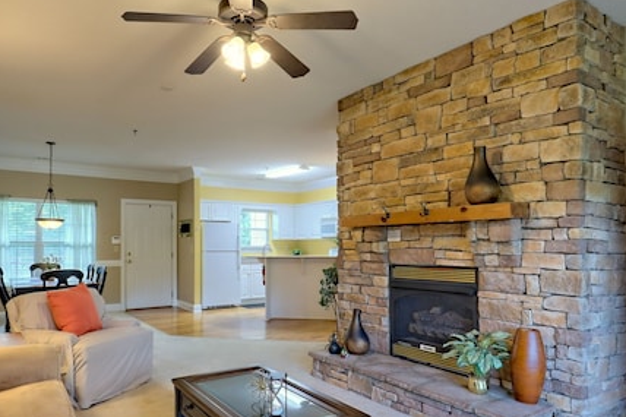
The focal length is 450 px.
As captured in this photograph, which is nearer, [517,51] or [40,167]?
[517,51]

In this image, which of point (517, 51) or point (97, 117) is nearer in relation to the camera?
point (517, 51)

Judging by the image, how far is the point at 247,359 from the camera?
4.48 meters

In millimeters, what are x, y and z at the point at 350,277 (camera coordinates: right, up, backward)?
(336, -642, -4150)

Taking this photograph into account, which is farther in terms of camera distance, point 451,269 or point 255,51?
point 451,269

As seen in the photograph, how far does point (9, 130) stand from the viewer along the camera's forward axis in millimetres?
5277

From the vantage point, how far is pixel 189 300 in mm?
7876

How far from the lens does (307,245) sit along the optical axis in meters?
8.19

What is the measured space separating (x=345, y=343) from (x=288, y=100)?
91.1 inches

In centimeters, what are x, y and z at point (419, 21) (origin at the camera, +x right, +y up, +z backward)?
(66, 118, -297)

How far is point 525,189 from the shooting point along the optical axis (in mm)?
2916

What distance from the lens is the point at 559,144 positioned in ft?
9.11

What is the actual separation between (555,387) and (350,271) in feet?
6.17

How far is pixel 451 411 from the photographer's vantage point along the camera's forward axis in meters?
2.78

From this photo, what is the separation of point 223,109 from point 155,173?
4163 millimetres

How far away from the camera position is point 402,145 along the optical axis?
12.3 feet

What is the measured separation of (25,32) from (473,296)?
3.49 m

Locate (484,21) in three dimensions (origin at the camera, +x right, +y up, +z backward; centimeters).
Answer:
(109, 119, -301)

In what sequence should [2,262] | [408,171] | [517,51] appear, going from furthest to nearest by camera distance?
1. [2,262]
2. [408,171]
3. [517,51]

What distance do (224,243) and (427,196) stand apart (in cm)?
533

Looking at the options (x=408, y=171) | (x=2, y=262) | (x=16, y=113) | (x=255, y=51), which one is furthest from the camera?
(x=2, y=262)

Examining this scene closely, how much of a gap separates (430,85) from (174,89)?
220 centimetres

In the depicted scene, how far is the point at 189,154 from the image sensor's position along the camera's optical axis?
673 cm
